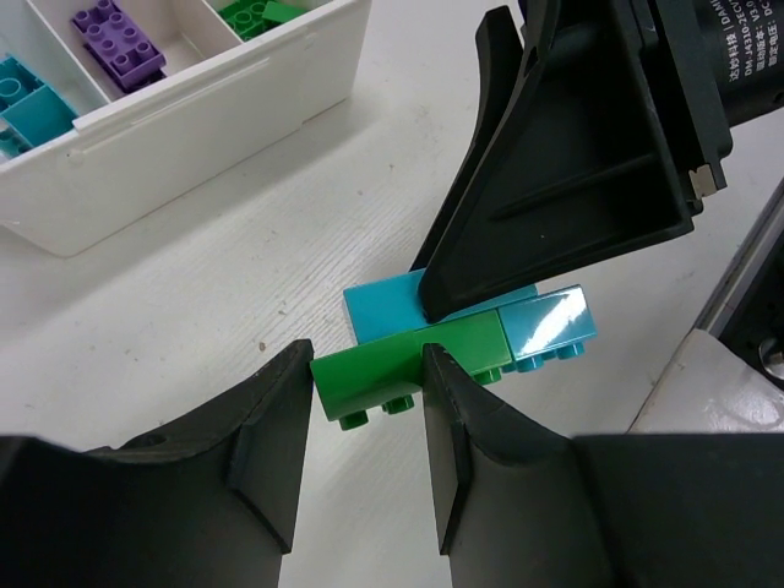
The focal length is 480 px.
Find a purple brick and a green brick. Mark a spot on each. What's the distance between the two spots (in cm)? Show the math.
Purple brick: pixel (115, 42), depth: about 30.6 cm
Green brick: pixel (365, 376), depth: about 14.3 cm
Offset across the image: about 25.5 cm
Depth offset = 30.6 - 14.3 = 16.3 cm
Total distance = sqrt(offset across the image^2 + depth offset^2) = sqrt(25.5^2 + 16.3^2) = 30.3 cm
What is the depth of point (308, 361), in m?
0.133
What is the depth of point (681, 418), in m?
0.309
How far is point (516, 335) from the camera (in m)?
0.162
